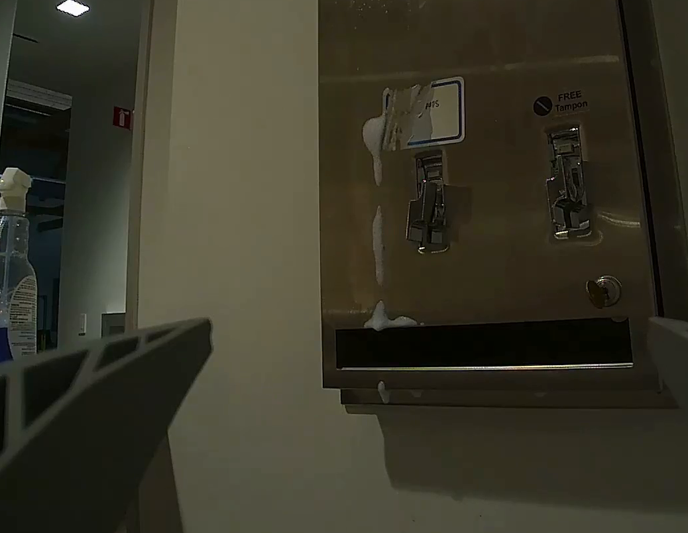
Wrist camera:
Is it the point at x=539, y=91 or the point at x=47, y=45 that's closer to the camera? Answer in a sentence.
Looking at the point at x=539, y=91 and the point at x=47, y=45, what sits nearer the lens is the point at x=539, y=91.
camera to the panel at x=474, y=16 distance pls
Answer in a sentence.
The distance from the camera to the panel at x=474, y=16 is 54 centimetres.
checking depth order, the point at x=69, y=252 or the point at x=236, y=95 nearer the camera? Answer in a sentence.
In the comparison between the point at x=69, y=252 and the point at x=236, y=95, the closer to the camera is the point at x=236, y=95.
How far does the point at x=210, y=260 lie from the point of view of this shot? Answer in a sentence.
In this image, the depth of the point at x=210, y=260 is roughly 81 centimetres.
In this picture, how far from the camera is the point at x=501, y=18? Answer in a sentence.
In this image, the depth of the point at x=501, y=18 is roughly 52 centimetres.
